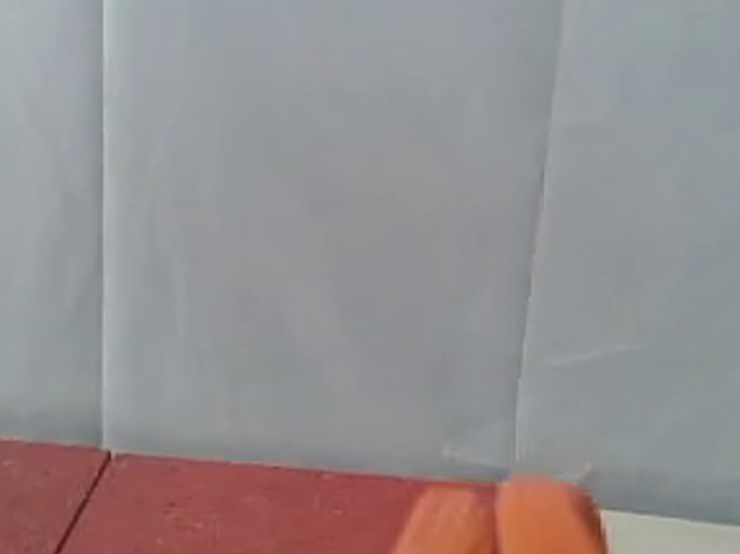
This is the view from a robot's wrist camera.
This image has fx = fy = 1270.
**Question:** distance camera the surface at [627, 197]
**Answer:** 28.1 inches

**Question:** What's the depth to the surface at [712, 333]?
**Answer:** 29.0 inches

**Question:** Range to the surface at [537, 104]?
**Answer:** 27.6 inches

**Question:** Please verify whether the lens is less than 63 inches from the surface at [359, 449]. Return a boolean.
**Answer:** True

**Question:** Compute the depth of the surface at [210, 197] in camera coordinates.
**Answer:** 29.1 inches

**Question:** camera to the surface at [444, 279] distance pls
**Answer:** 29.2 inches

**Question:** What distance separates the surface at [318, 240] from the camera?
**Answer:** 29.2 inches

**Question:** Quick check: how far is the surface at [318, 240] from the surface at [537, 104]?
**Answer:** 5.9 inches

